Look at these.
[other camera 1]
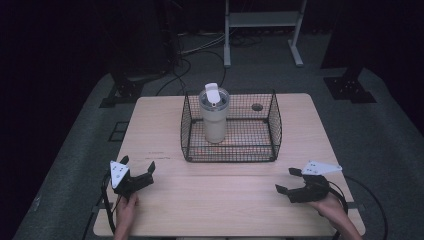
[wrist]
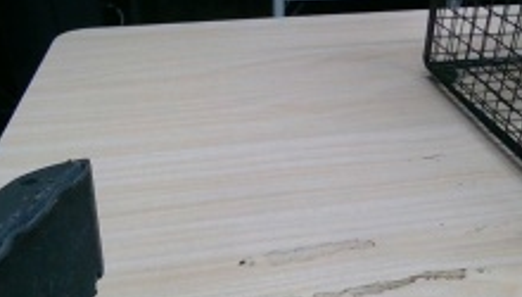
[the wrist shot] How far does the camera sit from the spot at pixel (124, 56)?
About 444 mm.
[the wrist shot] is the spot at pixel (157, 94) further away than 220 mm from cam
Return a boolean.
true
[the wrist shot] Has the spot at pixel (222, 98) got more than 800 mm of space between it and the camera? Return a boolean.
false
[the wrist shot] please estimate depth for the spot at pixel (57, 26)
About 1398 mm from the camera.
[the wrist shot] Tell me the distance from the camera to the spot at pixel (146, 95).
371 mm, roughly.
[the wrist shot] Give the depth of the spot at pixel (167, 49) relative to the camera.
It's 455 mm away.
